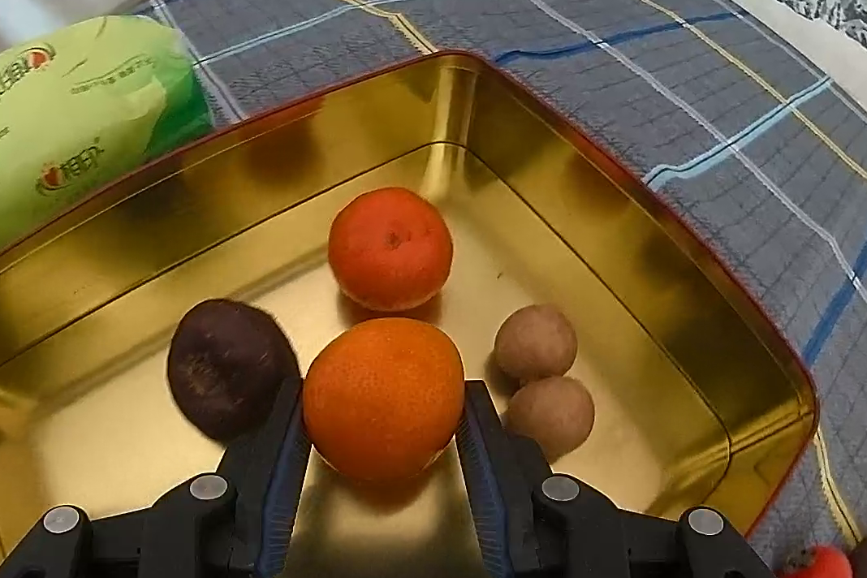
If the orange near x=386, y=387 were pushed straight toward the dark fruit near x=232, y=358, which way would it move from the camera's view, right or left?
left

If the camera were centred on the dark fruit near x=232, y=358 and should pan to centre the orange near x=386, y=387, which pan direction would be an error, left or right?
left

